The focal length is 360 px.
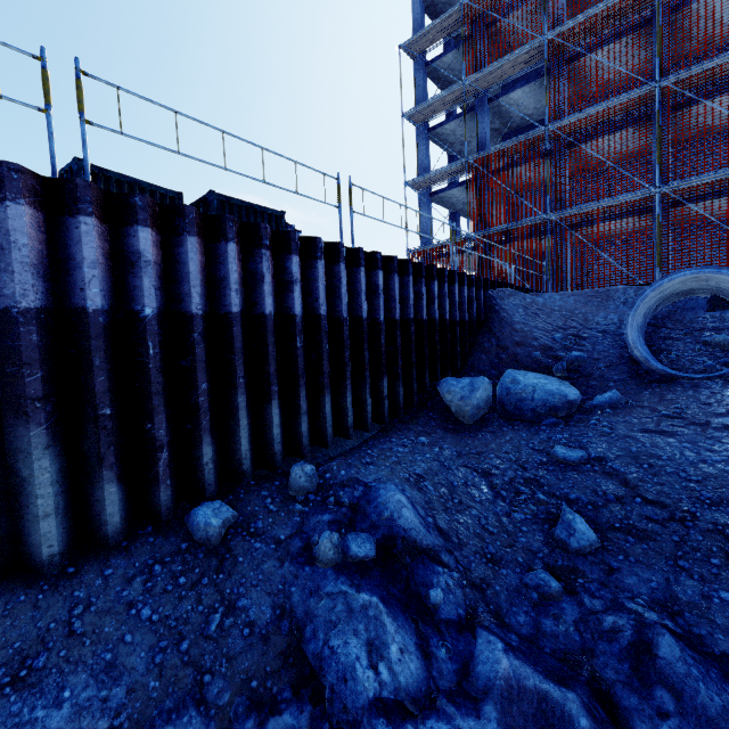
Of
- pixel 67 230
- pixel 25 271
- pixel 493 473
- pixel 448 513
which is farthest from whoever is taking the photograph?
pixel 493 473

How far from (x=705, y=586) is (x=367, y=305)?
5.69m

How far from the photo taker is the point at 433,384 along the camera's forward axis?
8.37 m

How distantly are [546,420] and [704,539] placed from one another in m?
2.83

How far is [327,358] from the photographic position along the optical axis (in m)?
5.88

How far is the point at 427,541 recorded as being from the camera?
166 inches

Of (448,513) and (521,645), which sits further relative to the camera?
(448,513)

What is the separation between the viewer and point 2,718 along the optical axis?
2.49m

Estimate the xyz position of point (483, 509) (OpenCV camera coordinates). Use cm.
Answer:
(160, 195, 489)

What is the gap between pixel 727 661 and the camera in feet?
10.2

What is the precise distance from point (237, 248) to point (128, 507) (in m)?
3.28

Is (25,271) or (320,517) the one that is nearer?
(25,271)

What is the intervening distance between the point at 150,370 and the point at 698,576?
6.14 metres

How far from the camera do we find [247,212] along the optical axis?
10773 mm

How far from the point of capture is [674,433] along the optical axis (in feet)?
18.2

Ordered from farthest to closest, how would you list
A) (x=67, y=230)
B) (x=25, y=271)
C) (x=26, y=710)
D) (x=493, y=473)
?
(x=493, y=473)
(x=67, y=230)
(x=25, y=271)
(x=26, y=710)

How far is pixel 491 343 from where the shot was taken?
9477 millimetres

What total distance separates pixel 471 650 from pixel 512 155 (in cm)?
2050

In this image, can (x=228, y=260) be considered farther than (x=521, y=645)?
Yes

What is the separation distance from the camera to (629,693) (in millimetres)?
2998

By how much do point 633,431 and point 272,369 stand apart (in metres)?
5.72

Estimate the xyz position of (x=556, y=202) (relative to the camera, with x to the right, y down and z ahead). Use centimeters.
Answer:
(885, -749, 1681)

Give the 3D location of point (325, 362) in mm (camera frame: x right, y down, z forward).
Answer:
(-630, -27, 5844)
